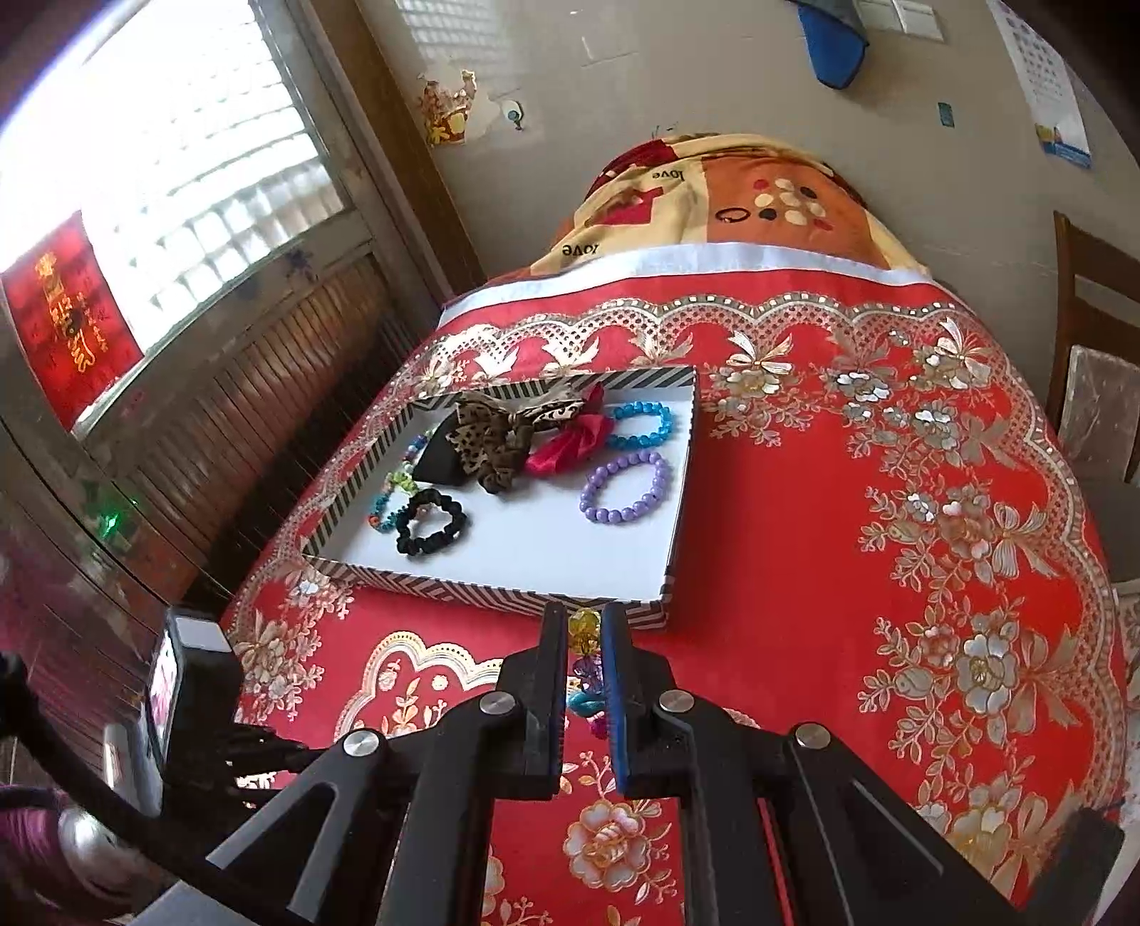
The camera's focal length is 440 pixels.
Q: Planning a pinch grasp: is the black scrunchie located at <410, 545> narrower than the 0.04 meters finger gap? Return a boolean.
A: false
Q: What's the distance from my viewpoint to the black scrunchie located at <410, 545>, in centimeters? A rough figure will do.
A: about 35 centimeters
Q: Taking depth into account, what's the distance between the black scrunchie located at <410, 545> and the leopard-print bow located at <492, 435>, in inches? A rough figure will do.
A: about 5 inches
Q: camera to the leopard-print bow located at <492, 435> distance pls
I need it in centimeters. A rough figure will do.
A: about 39 centimeters
